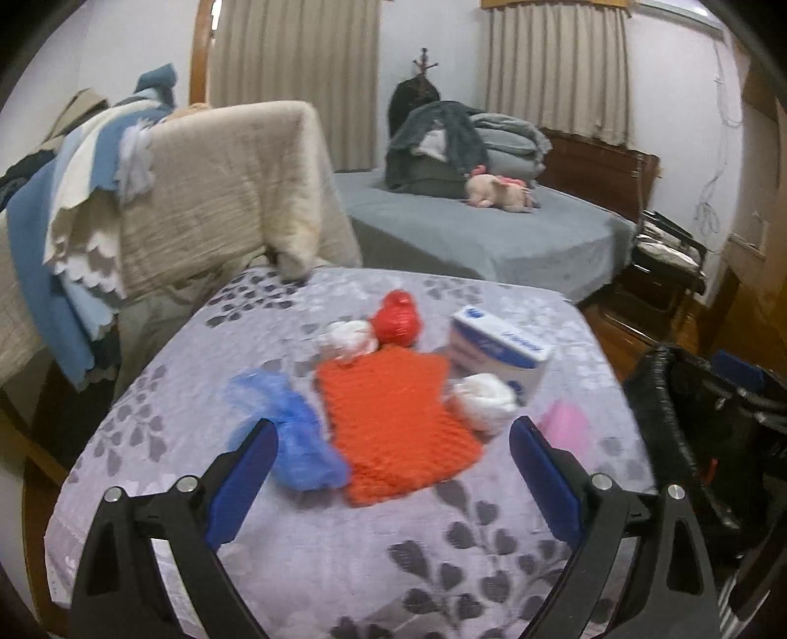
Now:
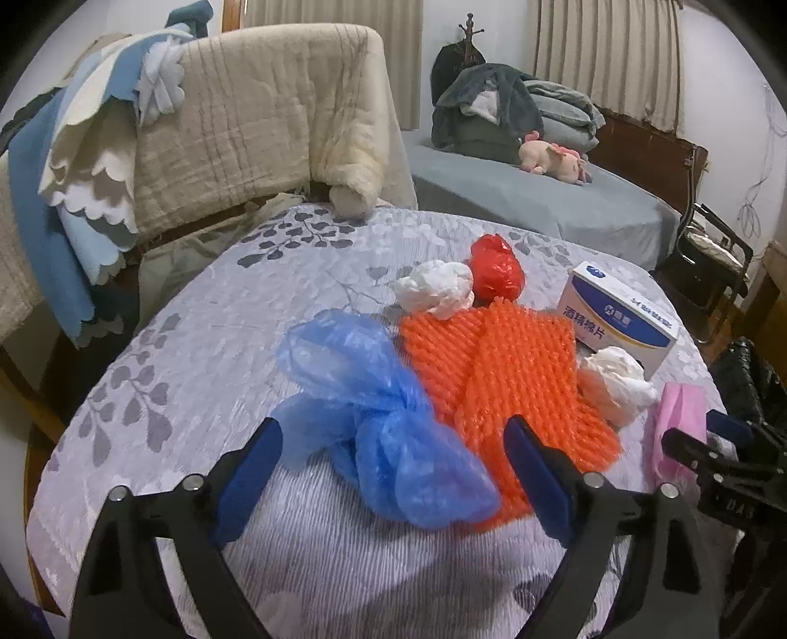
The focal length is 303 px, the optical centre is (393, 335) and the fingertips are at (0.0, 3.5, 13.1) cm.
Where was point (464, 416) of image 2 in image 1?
[346, 428]
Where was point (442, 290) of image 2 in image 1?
[343, 343]
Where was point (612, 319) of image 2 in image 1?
[488, 350]
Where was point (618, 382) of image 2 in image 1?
[473, 401]
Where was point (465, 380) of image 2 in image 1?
[355, 405]
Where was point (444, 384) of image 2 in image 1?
[340, 409]
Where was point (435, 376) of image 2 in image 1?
[335, 404]
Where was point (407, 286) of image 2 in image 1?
[320, 342]
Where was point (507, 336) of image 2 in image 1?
[388, 374]
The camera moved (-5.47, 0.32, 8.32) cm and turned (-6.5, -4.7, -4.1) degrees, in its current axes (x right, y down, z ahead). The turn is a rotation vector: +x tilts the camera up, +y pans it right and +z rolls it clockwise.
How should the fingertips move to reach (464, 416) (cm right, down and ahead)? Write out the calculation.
In image 1: (346, 428)
Lens distortion: small
Corrected for the turn = (346, 428) rotated by (6.5, 4.7, 4.1) degrees = (367, 388)
Shift in x = 367 - 464 = -97 px
Pixels from centre = 367 - 393 = -26 px
Depth = (focal length * move right - pixels from centre * move ahead) / shift = (303 * (-5.47) - (-26) * 8.32) / (-97) = (-1657.41 - (-216.32)) / (-97) = -1441.09 / (-97) = 14.9 cm
Right of the camera ~ 3.6 cm
Down from the camera ~ 4.1 cm
From the fingertips = (right, down, depth) - fingertips = (3.6, 4.1, 14.9) - (0.0, 3.5, 13.1) = (3.6, 0.6, 1.8) cm
Between the fingers? maybe
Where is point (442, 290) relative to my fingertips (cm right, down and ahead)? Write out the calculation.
In image 1: (343, 343)
Lens distortion: small
Corrected for the turn = (343, 343) rotated by (6.5, 4.7, 4.1) degrees = (369, 306)
Shift in x = 369 - 442 = -73 px
Pixels from centre = 369 - 393 = -24 px
Depth = (focal length * move right - pixels from centre * move ahead) / shift = (303 * (-5.47) - (-24) * 8.32) / (-73) = (-1657.41 - (-199.68)) / (-73) = -1457.73 / (-73) = 20.0 cm
Right of the camera = (x - centre x) * depth / focal length = (442 - 393) * 20.0 / 303 = 3.2 cm
Down from the camera = (y - centre y) * depth / focal length = (290 - 335) * 20.0 / 303 = -3.0 cm
From the fingertips = (right, down, depth) - fingertips = (3.2, -3.0, 20.0) - (0.0, 3.5, 13.1) = (3.2, -6.5, 6.9) cm
Between the fingers? no
